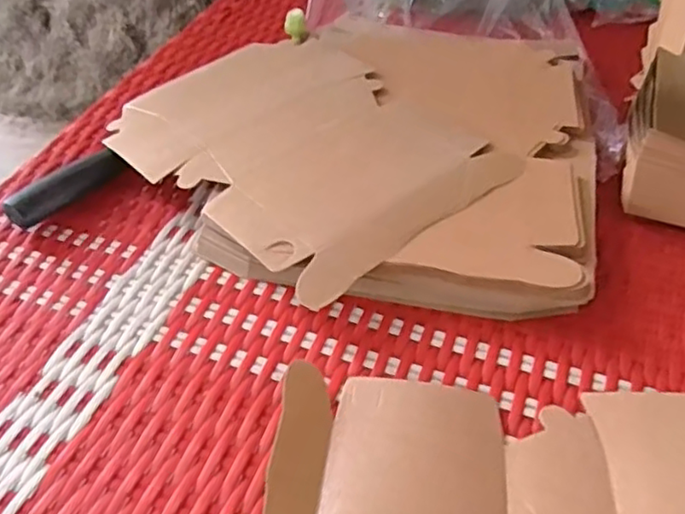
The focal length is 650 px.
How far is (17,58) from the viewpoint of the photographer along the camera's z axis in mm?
1811

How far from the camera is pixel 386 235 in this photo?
0.415 metres

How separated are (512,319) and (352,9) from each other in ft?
1.362

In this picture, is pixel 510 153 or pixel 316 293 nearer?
pixel 316 293

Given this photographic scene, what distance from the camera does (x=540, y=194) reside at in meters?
0.441

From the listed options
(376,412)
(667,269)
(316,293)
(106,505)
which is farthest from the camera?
(667,269)

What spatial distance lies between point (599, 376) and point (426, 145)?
7.91 inches

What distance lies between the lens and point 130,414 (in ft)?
1.144

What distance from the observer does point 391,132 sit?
497mm

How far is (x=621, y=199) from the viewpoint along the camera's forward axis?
0.468 m

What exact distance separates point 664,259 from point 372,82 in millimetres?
259

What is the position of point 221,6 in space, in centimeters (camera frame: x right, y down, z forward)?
(-13.6, -28.1, 72.2)

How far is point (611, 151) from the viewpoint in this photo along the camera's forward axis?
1.639 ft

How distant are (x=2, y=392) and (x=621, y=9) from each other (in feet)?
2.189

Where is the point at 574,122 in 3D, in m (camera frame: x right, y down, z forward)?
(0.175, -0.102, 0.500)

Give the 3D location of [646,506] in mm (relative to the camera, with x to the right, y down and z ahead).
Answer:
(141, 116, 310)

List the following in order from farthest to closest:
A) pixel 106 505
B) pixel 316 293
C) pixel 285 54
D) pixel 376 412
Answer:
1. pixel 285 54
2. pixel 316 293
3. pixel 376 412
4. pixel 106 505

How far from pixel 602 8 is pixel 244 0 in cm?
38.5

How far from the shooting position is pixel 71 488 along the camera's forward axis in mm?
316

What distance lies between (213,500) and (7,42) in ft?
6.051

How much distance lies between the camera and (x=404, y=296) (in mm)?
398

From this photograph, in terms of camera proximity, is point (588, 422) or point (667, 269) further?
point (667, 269)

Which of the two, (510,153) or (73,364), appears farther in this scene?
(510,153)
